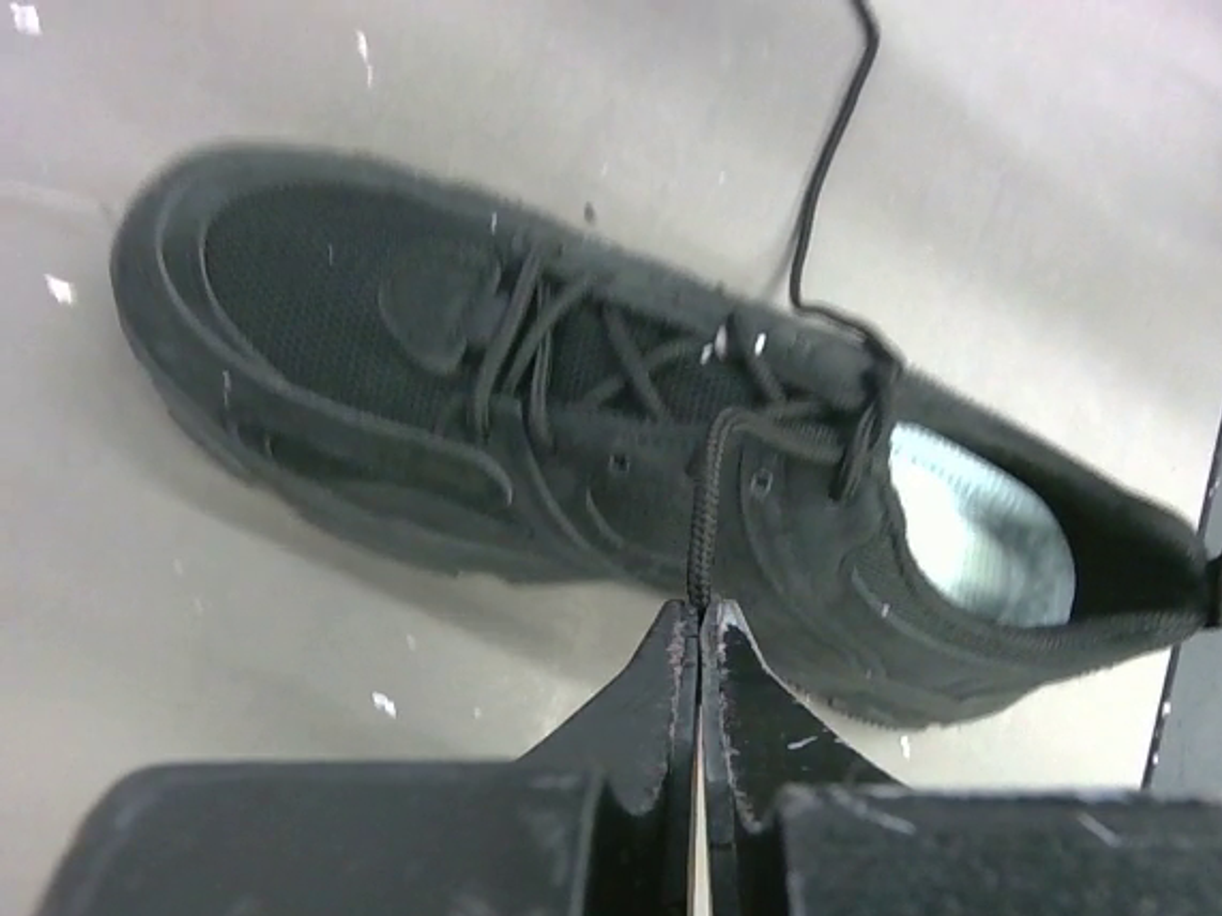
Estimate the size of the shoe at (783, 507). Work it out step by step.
Real span ~ 25.3 cm
Edge pixels: (114, 248), (1152, 650)
Apparent span = sqrt((1152 - 114)**2 + (650 - 248)**2) = 1113 px
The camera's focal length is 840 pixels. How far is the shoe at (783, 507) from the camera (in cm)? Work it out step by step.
Depth = focal length * real span / apparent span = 840 * 25.3 / 1113 = 19.1 cm
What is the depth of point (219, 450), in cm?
20.8
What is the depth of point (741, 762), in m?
0.079
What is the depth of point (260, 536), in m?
0.226
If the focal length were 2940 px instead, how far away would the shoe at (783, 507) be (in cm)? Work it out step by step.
Depth = focal length * real span / apparent span = 2940 * 25.3 / 1113 = 66.8 cm
